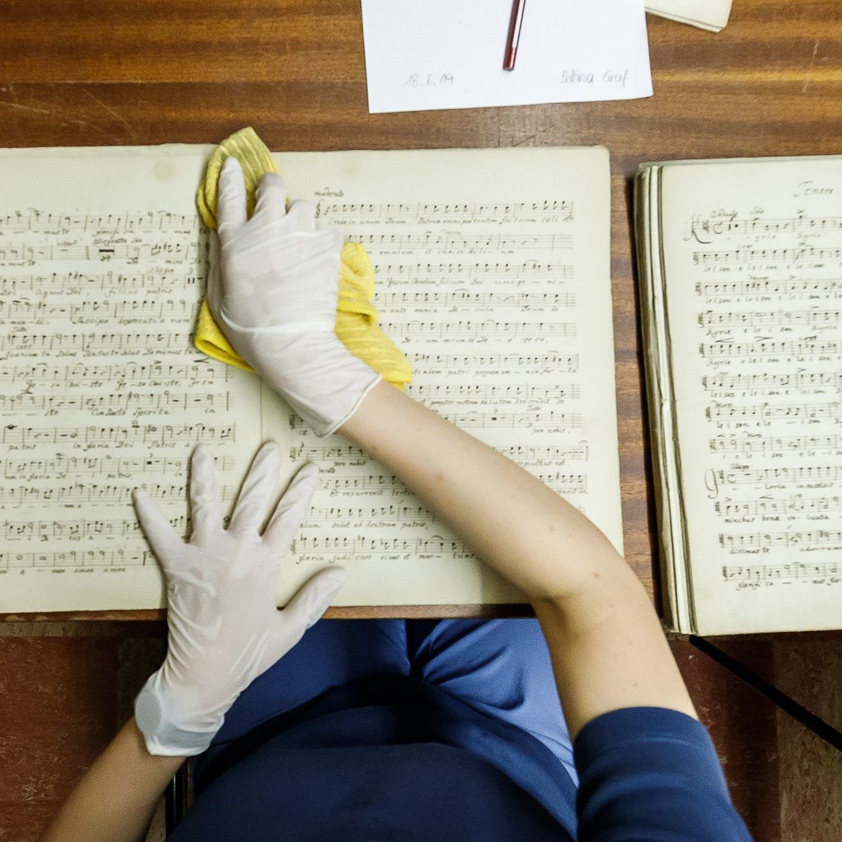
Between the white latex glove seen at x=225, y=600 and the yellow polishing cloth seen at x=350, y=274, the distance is 24 cm.
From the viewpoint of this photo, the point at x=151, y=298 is 62 cm away.
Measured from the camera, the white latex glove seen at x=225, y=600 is 60 cm away.
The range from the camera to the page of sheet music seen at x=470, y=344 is 62 cm.
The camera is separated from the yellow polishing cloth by 61 cm.
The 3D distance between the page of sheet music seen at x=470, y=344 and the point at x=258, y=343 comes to 15 cm.
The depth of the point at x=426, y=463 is 58 cm.
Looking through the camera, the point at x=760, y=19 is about 64 cm away.
